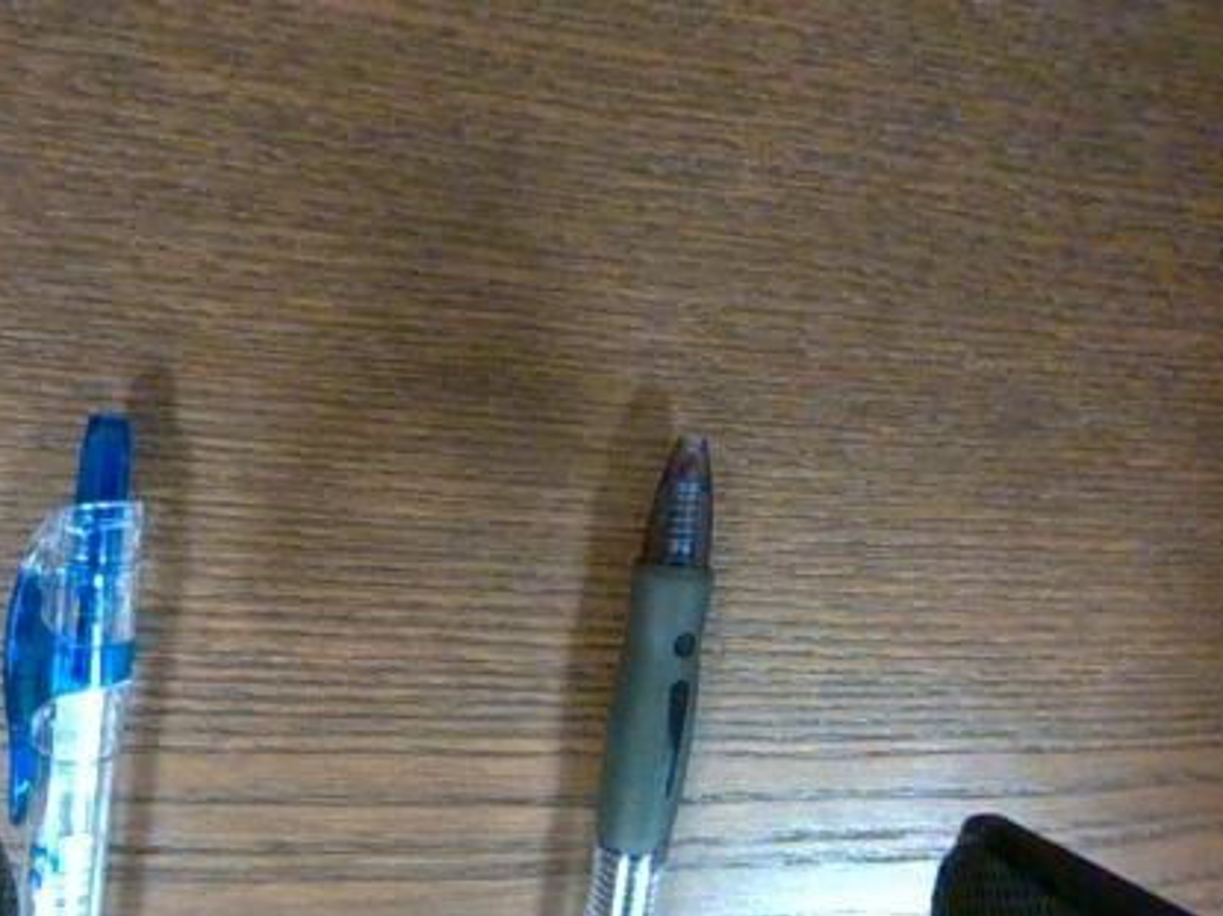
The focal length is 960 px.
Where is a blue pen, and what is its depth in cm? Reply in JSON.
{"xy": [72, 599], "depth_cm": 11.7}
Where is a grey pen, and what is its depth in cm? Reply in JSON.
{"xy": [655, 693], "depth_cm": 12.6}
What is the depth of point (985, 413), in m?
0.14
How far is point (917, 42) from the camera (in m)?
0.12
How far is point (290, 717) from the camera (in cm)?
13.2
